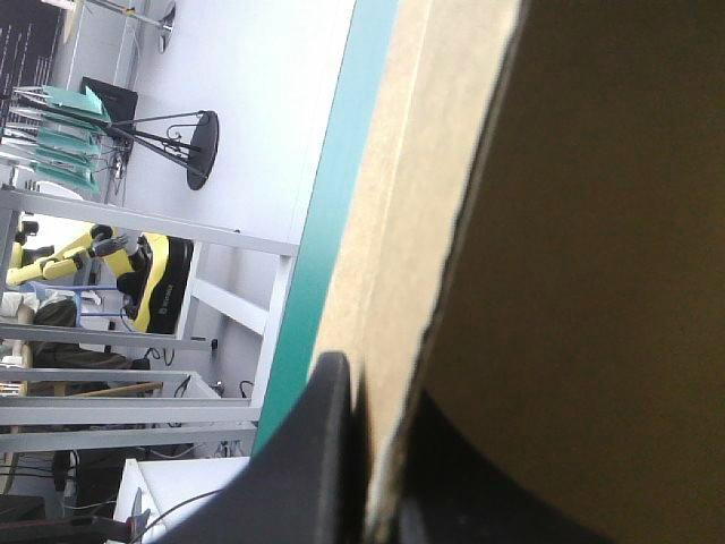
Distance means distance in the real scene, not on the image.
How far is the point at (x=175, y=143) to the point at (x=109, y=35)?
Roughly 1.96 meters.

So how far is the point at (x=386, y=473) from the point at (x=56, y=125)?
Roughly 3.61 meters.

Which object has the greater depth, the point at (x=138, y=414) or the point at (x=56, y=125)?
The point at (x=56, y=125).

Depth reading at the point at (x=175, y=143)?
Roughly 3.48 meters.

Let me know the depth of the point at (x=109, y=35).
Roughly 4.76 meters.

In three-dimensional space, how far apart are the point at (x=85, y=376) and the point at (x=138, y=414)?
Roughly 1.07 meters.

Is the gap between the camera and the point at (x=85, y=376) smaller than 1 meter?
No.

